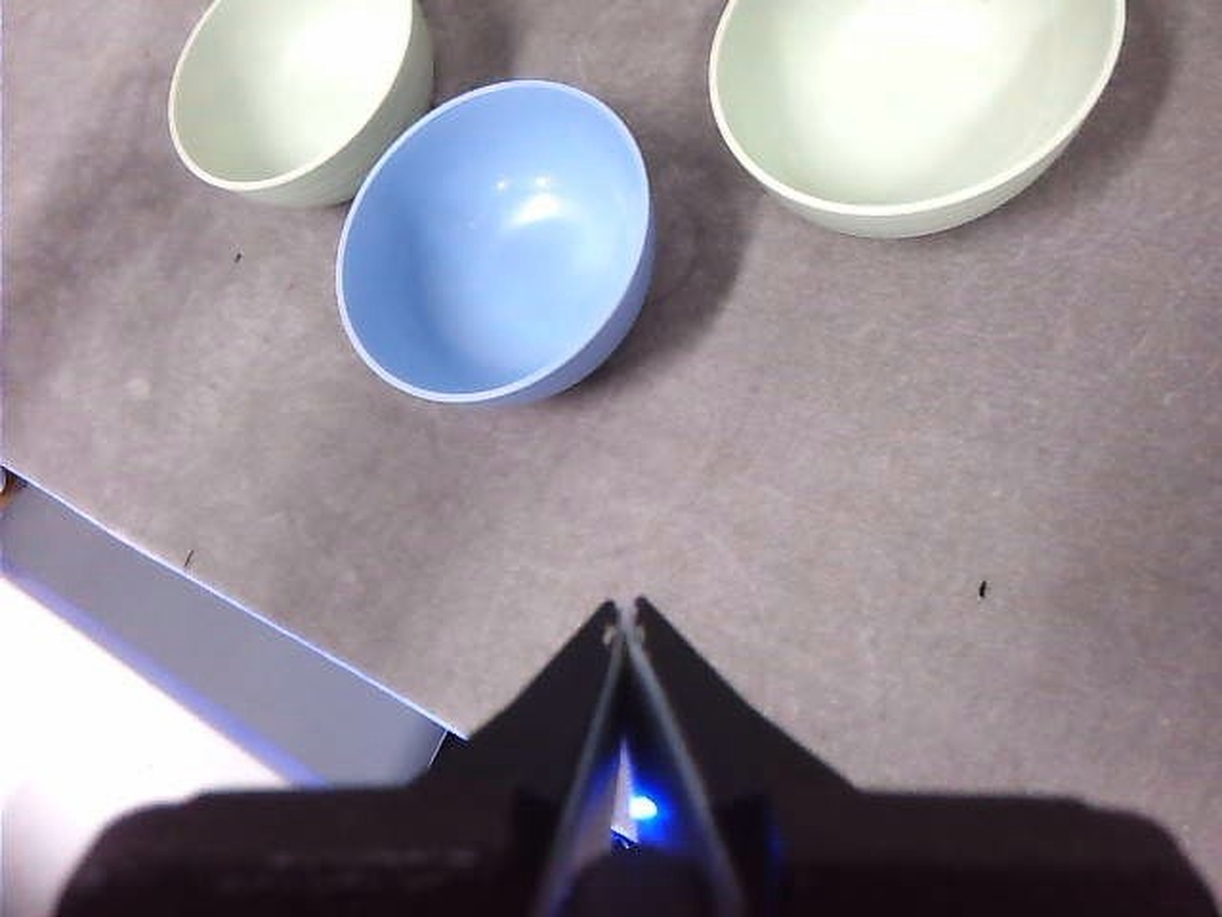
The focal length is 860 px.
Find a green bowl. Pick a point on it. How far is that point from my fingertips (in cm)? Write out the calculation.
Where the fingertips would meet: pixel (625, 621), depth: about 13.4 cm
Green bowl: pixel (917, 102), depth: about 34.9 cm
Forward = object depth - fingertip depth = 34.9 - 13.4 = 21.5 cm
Right of the fingertips: about 11.7 cm
Down from the fingertips: about -16.8 cm
Straight-line distance = sqrt(forward^2 + right^2 + down^2) = sqrt(21.5^2 + 11.7^2 + (-16.8)^2) = 29.7 cm
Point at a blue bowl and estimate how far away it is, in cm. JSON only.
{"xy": [495, 241], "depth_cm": 39.3}
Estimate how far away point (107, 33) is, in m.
0.547
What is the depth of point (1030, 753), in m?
0.279
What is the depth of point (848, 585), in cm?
31.1
